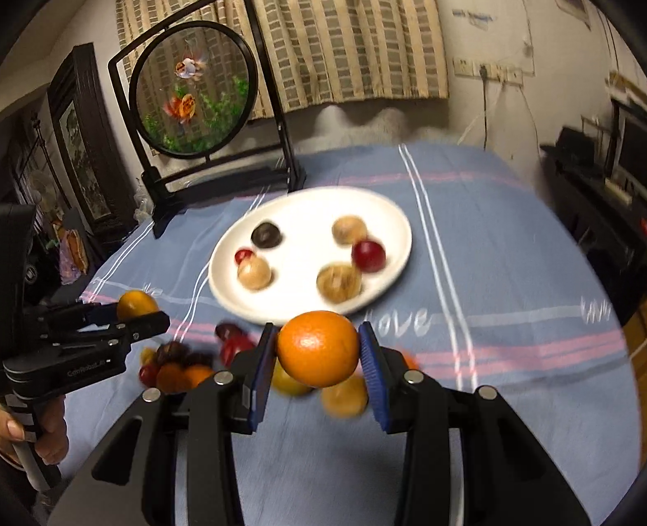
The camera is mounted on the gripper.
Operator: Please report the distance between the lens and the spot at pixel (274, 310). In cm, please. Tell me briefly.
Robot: Its depth is about 26.6 cm.
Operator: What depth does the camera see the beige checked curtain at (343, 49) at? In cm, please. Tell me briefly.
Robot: It's roughly 66.6 cm from the lens.
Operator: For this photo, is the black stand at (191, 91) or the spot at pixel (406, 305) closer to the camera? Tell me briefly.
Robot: The spot at pixel (406, 305) is closer to the camera.
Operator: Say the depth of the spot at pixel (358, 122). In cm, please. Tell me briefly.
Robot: 94.3 cm.
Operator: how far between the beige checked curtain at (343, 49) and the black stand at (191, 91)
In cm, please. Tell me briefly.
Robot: About 62.7 cm apart.
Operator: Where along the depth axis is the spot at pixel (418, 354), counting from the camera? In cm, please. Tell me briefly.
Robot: It's about 19.8 cm away.
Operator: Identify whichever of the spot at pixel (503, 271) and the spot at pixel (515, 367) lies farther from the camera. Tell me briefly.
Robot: The more distant is the spot at pixel (503, 271).
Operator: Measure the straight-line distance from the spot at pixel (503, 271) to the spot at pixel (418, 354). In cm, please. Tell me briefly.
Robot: Roughly 14.0 cm in a straight line.
